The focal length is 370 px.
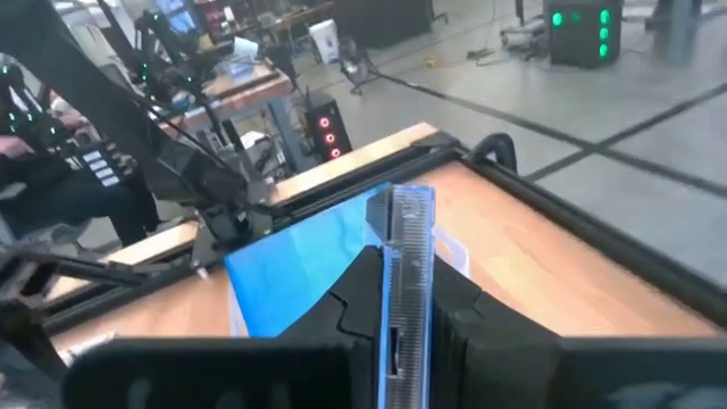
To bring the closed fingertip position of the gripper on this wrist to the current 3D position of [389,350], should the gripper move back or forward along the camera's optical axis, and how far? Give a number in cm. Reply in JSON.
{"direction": "back", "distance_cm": 3.2}

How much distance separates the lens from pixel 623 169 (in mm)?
1839

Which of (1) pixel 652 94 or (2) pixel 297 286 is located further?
(1) pixel 652 94

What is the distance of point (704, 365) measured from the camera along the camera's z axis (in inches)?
1.36

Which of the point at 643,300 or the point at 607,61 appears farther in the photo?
the point at 607,61

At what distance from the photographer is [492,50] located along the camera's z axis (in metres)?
3.94

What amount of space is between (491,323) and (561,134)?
2574 mm

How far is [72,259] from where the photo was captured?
48.2cm

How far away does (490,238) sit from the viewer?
41.5cm

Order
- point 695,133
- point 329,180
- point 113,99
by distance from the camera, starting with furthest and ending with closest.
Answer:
point 695,133
point 329,180
point 113,99

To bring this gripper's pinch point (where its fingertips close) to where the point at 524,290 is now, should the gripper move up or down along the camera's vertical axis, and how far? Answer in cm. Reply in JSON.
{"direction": "down", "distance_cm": 6.2}

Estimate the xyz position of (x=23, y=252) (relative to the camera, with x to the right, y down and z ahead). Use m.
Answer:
(-0.242, 0.035, 0.261)

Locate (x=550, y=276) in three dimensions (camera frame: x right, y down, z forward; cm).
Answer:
(17.8, 6.9, 34.7)

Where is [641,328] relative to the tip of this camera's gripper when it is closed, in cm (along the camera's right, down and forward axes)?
(20.4, 7.7, 17.1)

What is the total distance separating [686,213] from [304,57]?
11.257 ft

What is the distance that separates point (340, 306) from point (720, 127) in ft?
8.56

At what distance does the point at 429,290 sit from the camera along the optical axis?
7.8 centimetres

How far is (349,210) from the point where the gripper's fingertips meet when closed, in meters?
0.24

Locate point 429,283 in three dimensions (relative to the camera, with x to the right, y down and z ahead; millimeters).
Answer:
(15, 17, 79)

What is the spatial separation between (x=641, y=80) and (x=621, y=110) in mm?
497

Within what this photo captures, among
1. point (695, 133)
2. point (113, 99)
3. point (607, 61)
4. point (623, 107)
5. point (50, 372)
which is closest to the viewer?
point (50, 372)

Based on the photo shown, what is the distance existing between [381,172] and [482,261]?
0.28 metres

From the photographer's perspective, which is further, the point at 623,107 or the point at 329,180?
the point at 623,107

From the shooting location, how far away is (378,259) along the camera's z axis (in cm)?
9.1

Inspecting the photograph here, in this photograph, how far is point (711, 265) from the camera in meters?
1.27

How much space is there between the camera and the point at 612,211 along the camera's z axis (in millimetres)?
1620

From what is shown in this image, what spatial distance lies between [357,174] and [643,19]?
11.441ft
